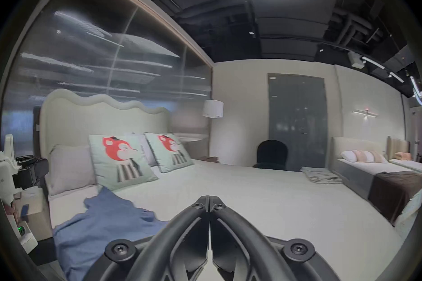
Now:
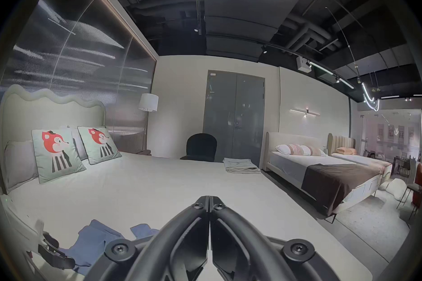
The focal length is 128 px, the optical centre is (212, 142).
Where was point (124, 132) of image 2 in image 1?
[187, 138]
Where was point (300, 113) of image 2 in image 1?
[361, 114]
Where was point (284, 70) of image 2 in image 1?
[340, 68]
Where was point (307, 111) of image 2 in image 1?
[367, 112]
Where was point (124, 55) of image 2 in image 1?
[182, 64]
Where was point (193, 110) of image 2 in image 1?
[256, 116]
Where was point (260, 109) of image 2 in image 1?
[323, 112]
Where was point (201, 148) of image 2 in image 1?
[272, 155]
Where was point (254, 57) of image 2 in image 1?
[310, 57]
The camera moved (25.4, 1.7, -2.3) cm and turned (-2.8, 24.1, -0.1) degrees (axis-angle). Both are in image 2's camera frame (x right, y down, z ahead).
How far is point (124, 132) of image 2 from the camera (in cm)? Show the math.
Match in image 1: (187, 138)
Lens distortion: too large to triangulate
Estimated depth: about 194.6 cm
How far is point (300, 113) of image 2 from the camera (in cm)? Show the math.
Match in image 1: (361, 114)
Lens distortion: too large to triangulate
Estimated depth: about 286.8 cm
